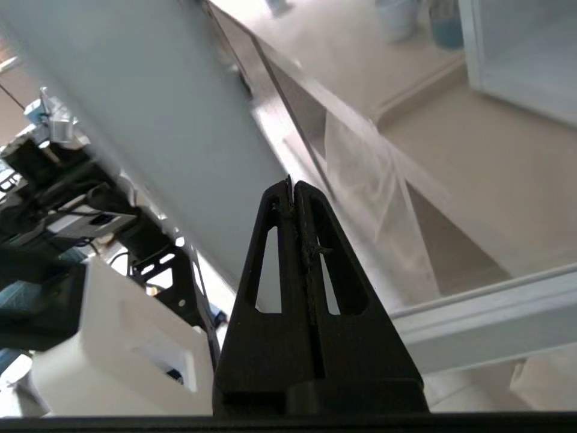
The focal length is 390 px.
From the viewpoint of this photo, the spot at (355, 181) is 131.4 cm away.
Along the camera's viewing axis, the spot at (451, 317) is 34.9 cm out.
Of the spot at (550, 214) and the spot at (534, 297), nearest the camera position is the spot at (534, 297).
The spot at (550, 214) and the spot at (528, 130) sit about 13.7 cm from each other.
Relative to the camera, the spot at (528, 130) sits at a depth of 49.8 cm.
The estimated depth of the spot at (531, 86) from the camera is 47.4 cm.
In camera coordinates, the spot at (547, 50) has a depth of 50.1 cm.
